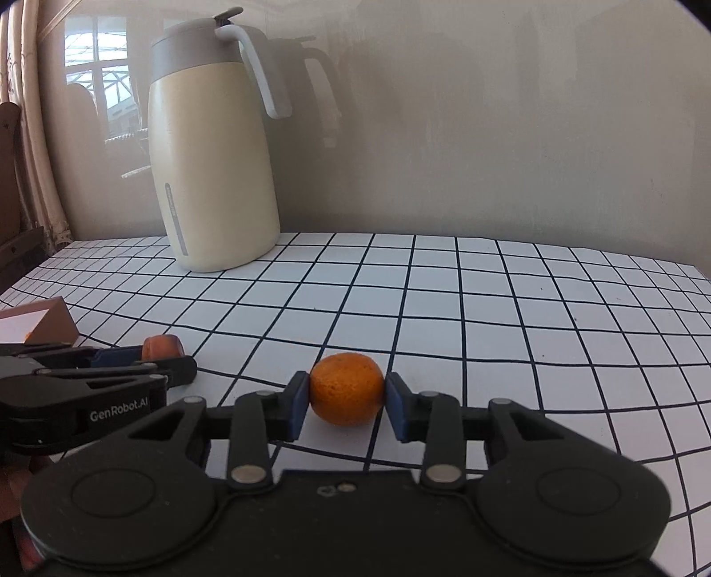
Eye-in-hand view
> Camera distance of the spot at [556, 336]? Answer in a sentence.
The depth is 8 in.
> Depth to the spot at [361, 42], please. Tell me briefly.
About 11 in from the camera.
> How much extra distance from the camera does the spot at [484, 154] have compared with the spot at [193, 119]? Answer in a sentence.
The spot at [484, 154] sits 3 in further back.
> Give me the range from the camera to the spot at [65, 337]. Tell me briefly.
9 in or so.
> Range to the spot at [182, 424]? Answer in a sentence.
It's about 3 in away.
> Distance from camera to the spot at [376, 543]: does it exceed 2.6 in?
no
> Using depth, how far is the spot at [376, 543] from the spot at [361, 42]? Tell me briefly.
Straight line: 16 in.
